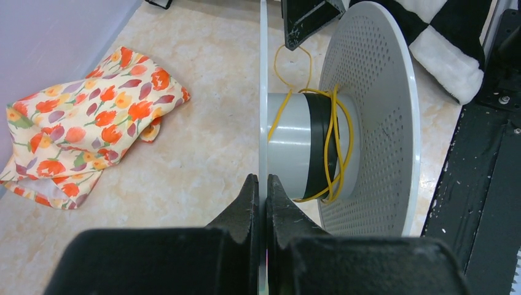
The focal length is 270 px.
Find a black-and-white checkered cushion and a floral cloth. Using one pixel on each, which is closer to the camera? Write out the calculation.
Black-and-white checkered cushion: pixel (440, 24), depth ≈ 38.8 cm
Floral cloth: pixel (77, 124), depth ≈ 44.0 cm
Depths: 38.8 < 44.0
Answer: black-and-white checkered cushion
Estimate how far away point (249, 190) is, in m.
0.119
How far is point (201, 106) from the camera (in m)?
0.511
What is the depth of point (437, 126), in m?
0.436
